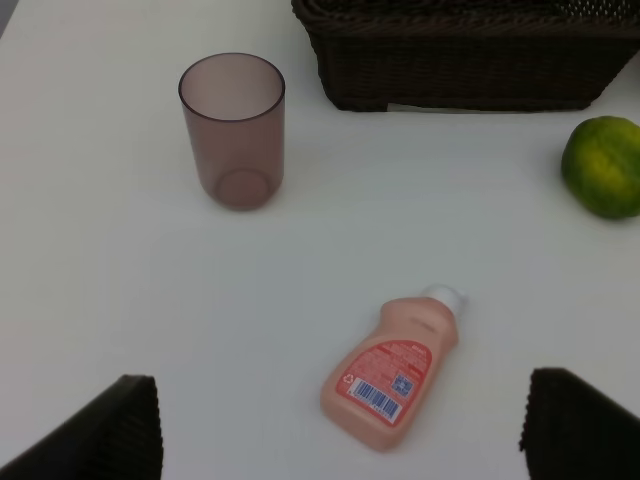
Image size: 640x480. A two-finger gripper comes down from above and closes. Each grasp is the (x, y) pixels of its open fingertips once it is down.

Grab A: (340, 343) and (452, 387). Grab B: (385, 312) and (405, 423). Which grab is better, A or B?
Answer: A

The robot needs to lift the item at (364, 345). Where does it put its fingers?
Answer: [[353, 331], [450, 389]]

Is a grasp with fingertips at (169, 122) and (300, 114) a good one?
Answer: Yes

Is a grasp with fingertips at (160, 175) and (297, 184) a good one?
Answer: No

